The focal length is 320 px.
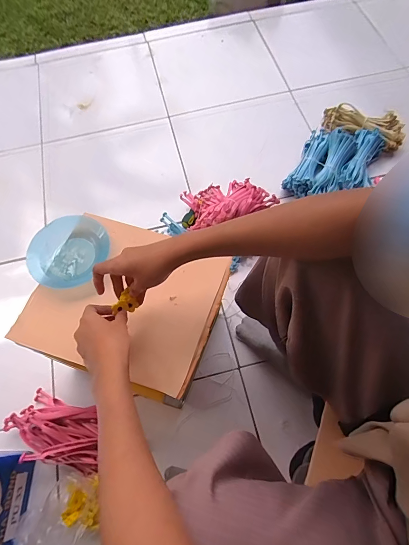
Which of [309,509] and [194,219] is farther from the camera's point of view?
[194,219]

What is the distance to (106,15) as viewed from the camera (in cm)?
164.9

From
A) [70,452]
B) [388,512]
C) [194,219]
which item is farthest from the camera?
[194,219]

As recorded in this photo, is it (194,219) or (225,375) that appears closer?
(225,375)

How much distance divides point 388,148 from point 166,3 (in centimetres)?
146.2

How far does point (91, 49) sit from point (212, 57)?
413 mm

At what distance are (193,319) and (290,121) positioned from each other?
2.691ft

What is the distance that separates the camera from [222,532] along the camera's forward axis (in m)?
0.237

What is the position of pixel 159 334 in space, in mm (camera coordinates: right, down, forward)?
(-66, 94, 473)

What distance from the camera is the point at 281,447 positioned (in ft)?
1.978

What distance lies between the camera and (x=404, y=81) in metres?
1.030

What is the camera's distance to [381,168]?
91.3cm

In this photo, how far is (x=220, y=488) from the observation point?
272mm

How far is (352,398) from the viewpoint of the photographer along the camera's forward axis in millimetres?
428

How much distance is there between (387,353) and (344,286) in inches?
3.96

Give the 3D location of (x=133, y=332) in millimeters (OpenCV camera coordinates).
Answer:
(-105, 90, 474)

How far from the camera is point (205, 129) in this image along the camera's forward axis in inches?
42.50

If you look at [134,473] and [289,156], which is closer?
[134,473]

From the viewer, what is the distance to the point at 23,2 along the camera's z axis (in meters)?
1.682

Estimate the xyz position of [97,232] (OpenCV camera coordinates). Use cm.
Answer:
(-17.8, -6.5, 54.0)

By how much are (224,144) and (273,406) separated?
2.855ft

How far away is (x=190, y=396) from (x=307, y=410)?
0.786 feet

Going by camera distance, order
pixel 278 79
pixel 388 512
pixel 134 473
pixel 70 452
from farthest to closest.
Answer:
pixel 278 79, pixel 70 452, pixel 388 512, pixel 134 473
